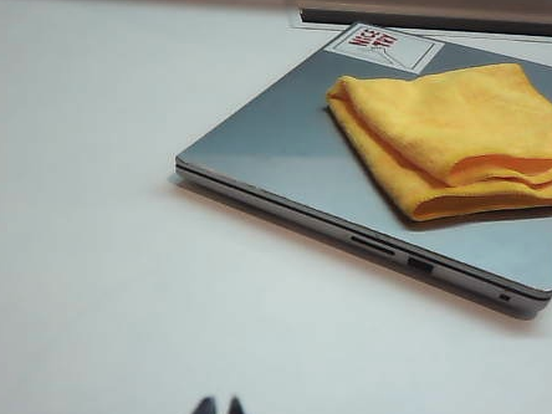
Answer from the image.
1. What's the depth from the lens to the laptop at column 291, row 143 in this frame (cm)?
about 37.7 centimetres
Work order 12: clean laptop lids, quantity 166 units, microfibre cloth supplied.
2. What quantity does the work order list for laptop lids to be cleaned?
The work order lists 166 units.
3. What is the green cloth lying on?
The cloth is yellow, not green, and it lies on a closed laptop.
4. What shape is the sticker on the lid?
Rectangular
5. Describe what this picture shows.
A folded yellow cloth rests on a closed silver-grey laptop with a sticker on its lid, on a pale, smooth surface.
